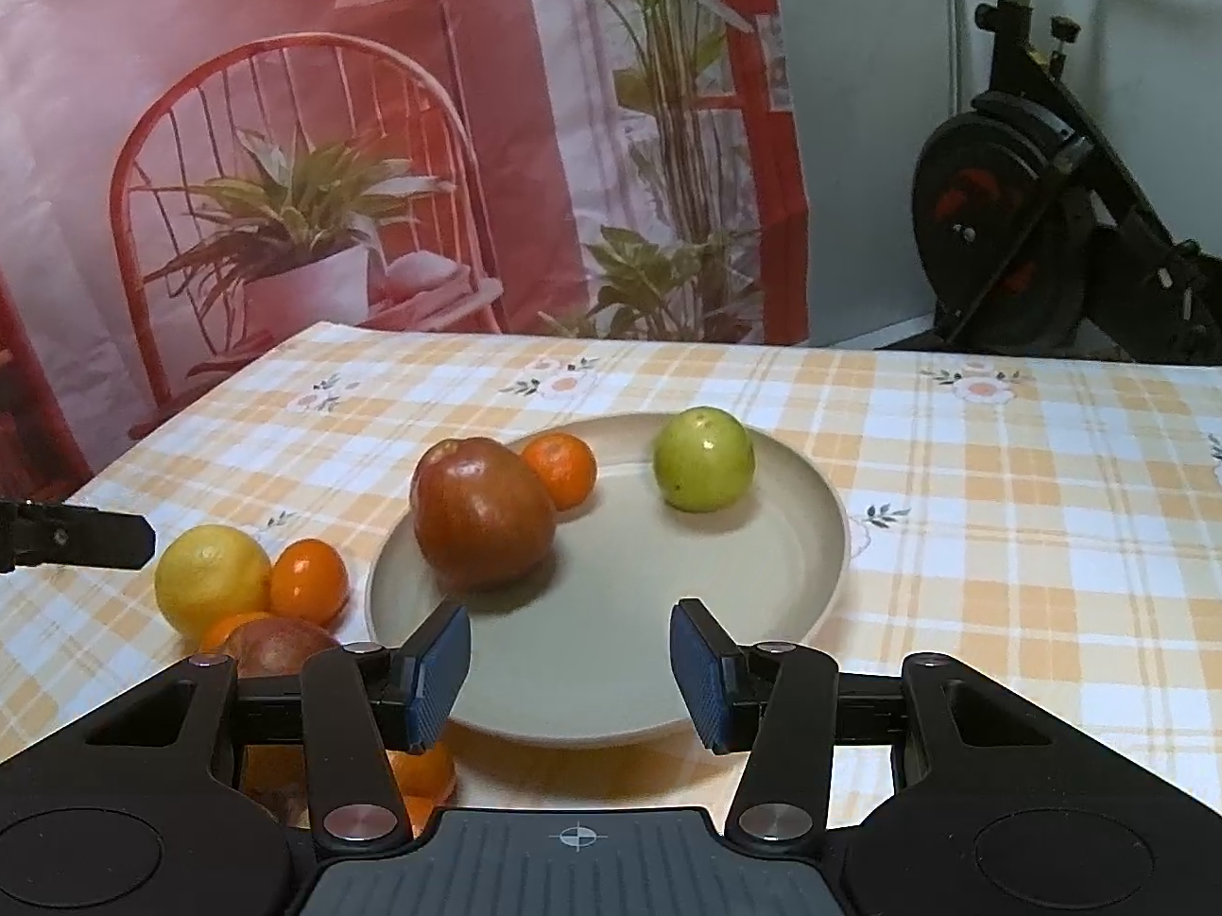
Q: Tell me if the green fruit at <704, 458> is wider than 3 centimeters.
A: yep
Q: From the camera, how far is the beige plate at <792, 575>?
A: 27.1 centimeters
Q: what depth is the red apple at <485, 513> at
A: 27.7 centimeters
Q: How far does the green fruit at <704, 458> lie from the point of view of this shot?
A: 29.7 centimeters
